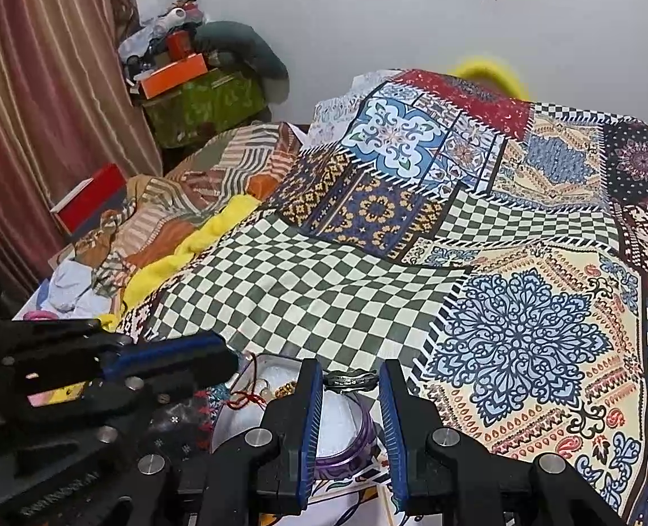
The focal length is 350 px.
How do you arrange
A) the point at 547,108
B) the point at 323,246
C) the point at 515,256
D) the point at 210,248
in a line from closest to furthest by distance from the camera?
the point at 515,256
the point at 323,246
the point at 210,248
the point at 547,108

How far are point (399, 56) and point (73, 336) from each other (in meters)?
1.381

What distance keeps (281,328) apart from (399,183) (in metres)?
0.245

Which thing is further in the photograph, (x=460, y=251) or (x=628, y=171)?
(x=628, y=171)

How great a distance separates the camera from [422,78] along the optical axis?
0.546m

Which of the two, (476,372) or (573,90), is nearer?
(476,372)

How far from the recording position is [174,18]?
1.179 m

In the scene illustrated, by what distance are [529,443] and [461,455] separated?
5.18 inches

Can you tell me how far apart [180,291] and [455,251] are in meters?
0.282

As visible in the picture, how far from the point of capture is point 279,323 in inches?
11.47

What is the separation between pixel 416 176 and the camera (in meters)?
0.428

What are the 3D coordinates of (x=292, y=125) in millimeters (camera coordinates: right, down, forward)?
(-87, -368, 889)

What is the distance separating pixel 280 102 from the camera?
1620 millimetres

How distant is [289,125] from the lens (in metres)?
0.901

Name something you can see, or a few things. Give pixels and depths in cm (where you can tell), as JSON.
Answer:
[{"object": "striped curtain", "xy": [17, 81]}, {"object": "patchwork cloth", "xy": [521, 341], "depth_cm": 21.6}]

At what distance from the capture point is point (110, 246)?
2.457ft

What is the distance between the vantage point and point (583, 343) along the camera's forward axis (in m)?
0.187

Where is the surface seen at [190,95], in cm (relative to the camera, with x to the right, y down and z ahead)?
(-56.4, -70.6, 127.7)
